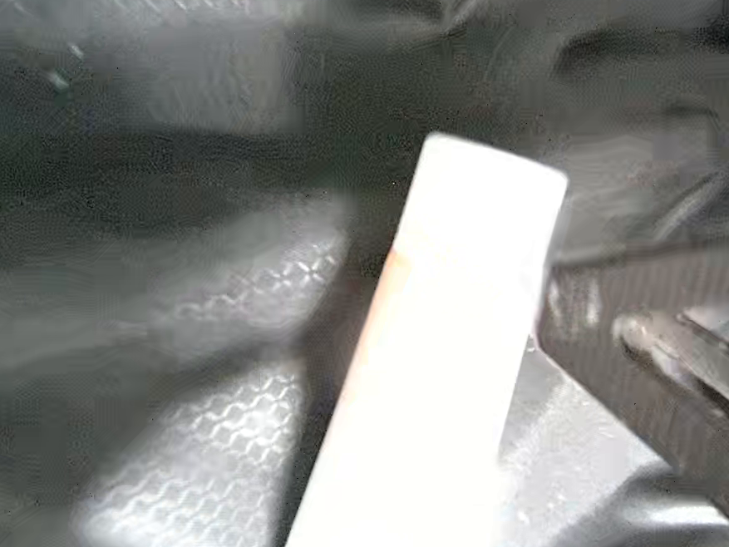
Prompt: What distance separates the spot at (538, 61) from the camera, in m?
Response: The depth is 0.180 metres.

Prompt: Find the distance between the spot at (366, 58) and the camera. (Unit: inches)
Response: Approximately 6.4 inches.

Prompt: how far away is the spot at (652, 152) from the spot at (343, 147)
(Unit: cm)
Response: 10.1 centimetres

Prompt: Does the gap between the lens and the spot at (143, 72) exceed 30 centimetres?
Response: No.

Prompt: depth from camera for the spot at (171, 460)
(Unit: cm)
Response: That's 13.3 centimetres.

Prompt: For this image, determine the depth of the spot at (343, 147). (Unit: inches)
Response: 5.9 inches or so.

